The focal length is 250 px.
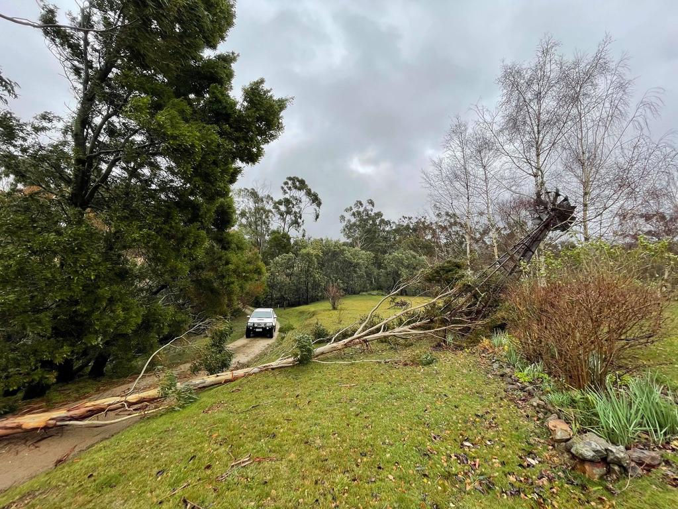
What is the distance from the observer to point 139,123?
5.72 meters

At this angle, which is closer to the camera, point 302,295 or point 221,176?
point 221,176

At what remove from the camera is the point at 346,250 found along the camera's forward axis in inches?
1207

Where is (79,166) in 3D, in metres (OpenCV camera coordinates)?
(-6.90, -2.33, 6.60)

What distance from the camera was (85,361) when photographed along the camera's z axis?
7.92 m

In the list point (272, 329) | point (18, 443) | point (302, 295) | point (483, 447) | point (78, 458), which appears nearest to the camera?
point (483, 447)

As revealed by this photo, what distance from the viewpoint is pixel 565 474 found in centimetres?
255

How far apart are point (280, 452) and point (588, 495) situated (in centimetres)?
322

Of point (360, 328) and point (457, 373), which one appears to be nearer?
point (457, 373)

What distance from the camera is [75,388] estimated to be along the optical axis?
716 centimetres

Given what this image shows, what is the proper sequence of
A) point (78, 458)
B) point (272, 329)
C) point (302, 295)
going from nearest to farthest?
point (78, 458)
point (272, 329)
point (302, 295)

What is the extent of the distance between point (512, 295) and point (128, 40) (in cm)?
1086

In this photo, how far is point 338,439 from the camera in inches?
136

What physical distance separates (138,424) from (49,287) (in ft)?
10.9

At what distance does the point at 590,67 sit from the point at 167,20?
13368 mm

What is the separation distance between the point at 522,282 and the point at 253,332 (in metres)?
13.0

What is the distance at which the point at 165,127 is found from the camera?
5629mm

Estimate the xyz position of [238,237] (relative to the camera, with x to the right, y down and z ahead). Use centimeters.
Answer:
(-457, -76, 1127)

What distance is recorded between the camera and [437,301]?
30.9ft

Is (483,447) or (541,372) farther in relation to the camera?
(541,372)

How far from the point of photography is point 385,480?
2.71m

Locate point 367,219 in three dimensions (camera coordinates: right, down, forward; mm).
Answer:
(5278, -6491, 45562)

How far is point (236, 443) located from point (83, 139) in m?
8.86
